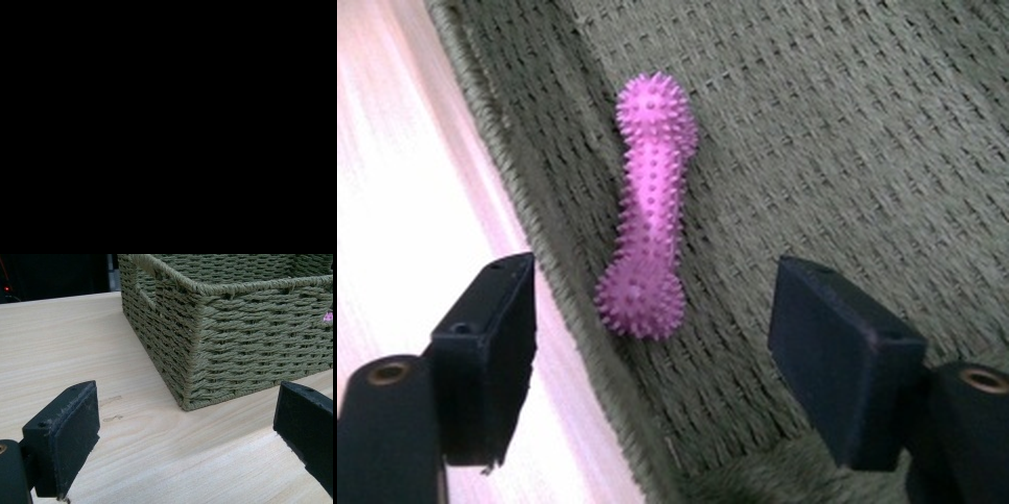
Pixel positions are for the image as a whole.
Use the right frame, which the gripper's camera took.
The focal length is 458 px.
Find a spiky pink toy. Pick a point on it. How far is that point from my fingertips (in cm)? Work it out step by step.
Where the fingertips would meet: at (645, 278), depth ~ 11.2 cm
Spiky pink toy: at (646, 206), depth ~ 20.4 cm
Ahead = object depth - fingertip depth = 20.4 - 11.2 = 9.2 cm
Right of the fingertips ~ 0.8 cm
Down from the fingertips ~ -2.6 cm
Straight-line distance = sqrt(ahead**2 + right**2 + down**2) = sqrt(9.2**2 + 0.8**2 + (-2.6)**2) = 9.6 cm
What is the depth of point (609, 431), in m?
0.233
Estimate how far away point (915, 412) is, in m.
0.069
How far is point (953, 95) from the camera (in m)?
0.239
